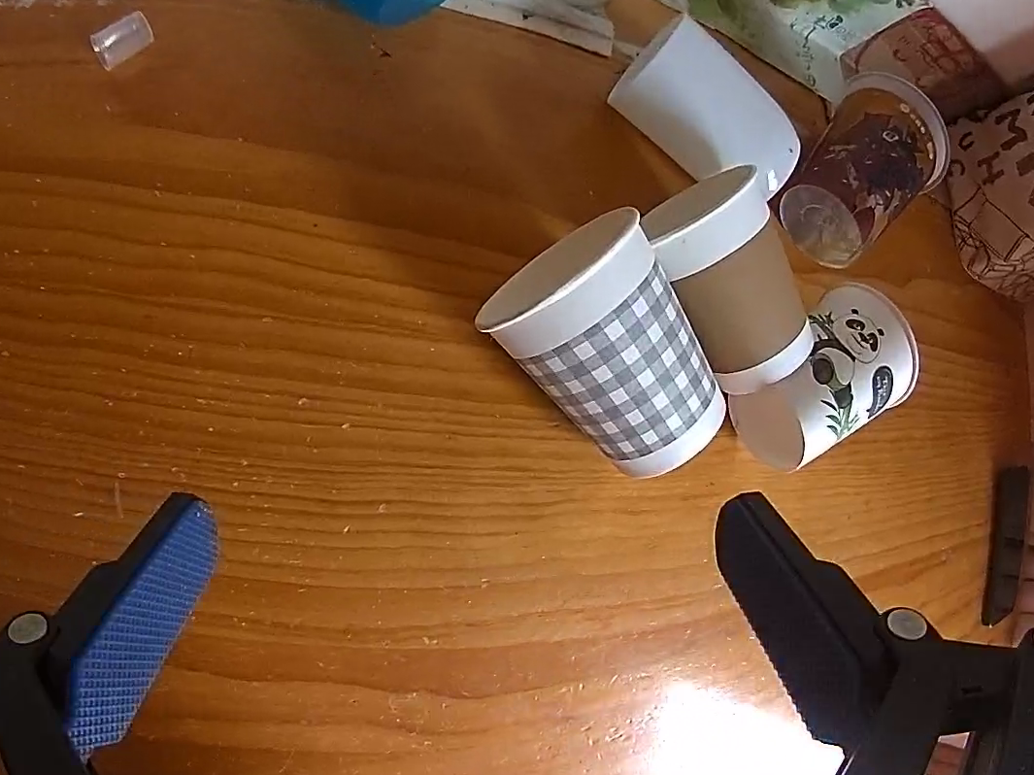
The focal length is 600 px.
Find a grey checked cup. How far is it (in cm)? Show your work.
Position in the image: (606, 358)
Edge pixels: (560, 409), (675, 294)
Size in the image = √((675 − 560)² + (409 − 294)²) = 163 px
True size ≈ 5.6 cm
Depth = focal length × true size ÷ size in the image = 600 × 5.6 ÷ 163 = 20.6 cm
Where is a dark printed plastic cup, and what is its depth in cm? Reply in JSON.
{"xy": [863, 174], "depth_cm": 25.4}
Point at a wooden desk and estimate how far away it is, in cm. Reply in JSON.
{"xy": [169, 310], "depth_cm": 20.2}
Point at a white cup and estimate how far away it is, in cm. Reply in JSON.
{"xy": [708, 106], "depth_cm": 23.8}
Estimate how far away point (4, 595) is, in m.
0.161
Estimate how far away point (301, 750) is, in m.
0.184
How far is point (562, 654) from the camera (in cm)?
22.3
